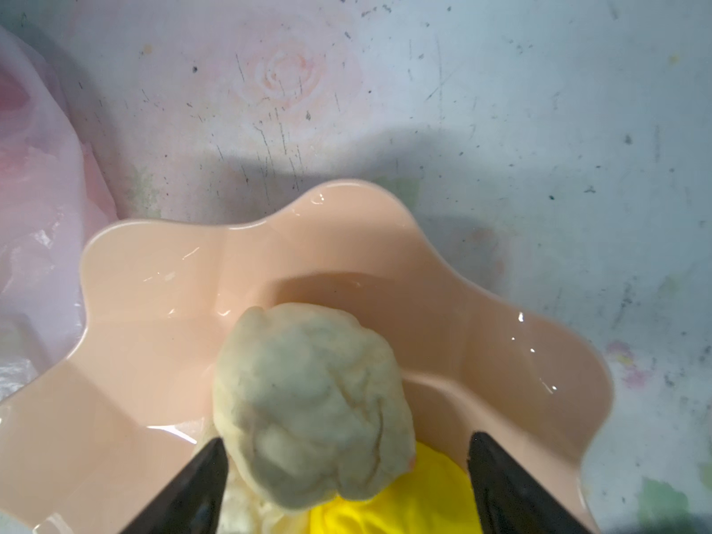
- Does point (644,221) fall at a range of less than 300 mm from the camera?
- Yes.
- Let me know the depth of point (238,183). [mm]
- About 179 mm.
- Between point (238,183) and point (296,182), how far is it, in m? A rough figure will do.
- About 0.04 m.
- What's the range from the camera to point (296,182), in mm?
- About 178 mm.
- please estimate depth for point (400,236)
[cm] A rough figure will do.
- About 12 cm.
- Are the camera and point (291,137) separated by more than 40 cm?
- No.
